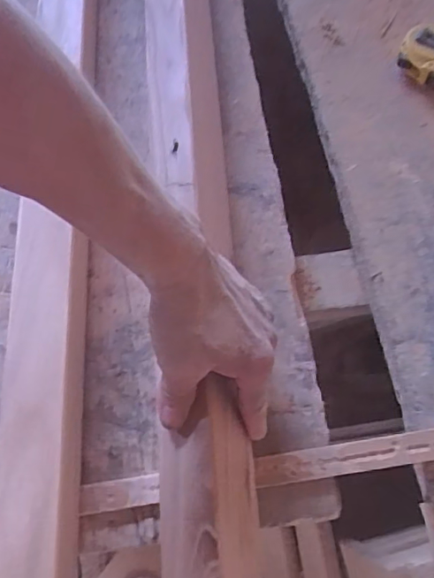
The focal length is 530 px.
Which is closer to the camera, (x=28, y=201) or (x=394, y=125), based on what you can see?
(x=28, y=201)

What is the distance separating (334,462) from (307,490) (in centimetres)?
3.2

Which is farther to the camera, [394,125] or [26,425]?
[394,125]

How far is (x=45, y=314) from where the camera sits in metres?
0.407

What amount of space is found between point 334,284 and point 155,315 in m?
0.254

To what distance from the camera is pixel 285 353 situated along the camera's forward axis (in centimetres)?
46.7

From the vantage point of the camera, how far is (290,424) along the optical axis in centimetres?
44.6

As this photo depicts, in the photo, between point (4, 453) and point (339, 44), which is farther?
point (339, 44)

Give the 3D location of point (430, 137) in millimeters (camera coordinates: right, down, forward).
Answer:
(222, -157, 548)

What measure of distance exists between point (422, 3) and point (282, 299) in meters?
0.408

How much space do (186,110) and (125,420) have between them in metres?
0.277

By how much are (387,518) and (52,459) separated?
39.0cm

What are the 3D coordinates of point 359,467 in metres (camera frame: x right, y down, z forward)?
(0.114, 0.143, 0.433)

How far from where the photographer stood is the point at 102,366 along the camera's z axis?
1.511ft

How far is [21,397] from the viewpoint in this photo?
15.26 inches

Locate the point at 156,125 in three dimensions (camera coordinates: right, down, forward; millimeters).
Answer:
(-55, -151, 477)

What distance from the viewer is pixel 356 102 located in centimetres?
57.2

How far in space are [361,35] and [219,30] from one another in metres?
0.165

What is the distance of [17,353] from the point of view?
40.3 cm

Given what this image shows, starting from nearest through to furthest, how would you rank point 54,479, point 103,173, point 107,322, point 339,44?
point 103,173
point 54,479
point 107,322
point 339,44

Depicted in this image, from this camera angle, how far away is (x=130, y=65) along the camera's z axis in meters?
0.582

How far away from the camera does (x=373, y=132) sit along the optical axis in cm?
55.5

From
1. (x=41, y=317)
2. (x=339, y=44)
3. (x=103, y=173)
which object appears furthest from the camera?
(x=339, y=44)
